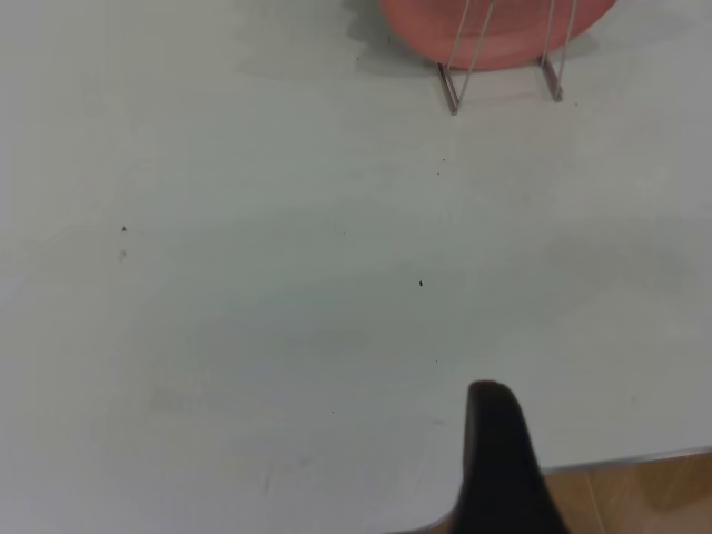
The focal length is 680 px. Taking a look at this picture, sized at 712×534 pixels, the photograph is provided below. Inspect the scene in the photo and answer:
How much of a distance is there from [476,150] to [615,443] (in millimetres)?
233

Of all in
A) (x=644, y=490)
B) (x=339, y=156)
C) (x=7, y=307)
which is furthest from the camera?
(x=339, y=156)

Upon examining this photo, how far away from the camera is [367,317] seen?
0.458 m

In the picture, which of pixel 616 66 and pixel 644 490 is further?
pixel 616 66

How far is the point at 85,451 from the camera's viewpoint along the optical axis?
1.376 feet

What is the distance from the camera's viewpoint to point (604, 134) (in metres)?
0.528

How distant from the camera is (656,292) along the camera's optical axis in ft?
1.526

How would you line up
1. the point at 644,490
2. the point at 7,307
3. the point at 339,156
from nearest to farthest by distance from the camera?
the point at 644,490
the point at 7,307
the point at 339,156

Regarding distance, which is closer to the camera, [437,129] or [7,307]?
[7,307]

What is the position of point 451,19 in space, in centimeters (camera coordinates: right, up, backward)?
(6.7, 19.6, -52.6)

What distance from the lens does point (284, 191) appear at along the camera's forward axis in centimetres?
50.6

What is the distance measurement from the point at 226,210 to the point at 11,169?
0.167m

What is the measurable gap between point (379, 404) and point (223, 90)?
0.287m

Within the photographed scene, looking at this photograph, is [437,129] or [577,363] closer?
[577,363]

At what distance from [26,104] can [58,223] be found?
4.73 inches

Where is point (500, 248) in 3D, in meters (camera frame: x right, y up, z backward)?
(0.097, 0.019, -0.482)

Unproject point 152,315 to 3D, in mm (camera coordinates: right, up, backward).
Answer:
(-141, -27, -460)

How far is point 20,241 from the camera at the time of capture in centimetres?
48.7

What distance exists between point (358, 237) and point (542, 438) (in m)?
0.183

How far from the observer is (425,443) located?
0.419 m

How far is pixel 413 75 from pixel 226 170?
17.2 cm

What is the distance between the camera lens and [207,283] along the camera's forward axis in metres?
0.471

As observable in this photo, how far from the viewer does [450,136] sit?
0.528m
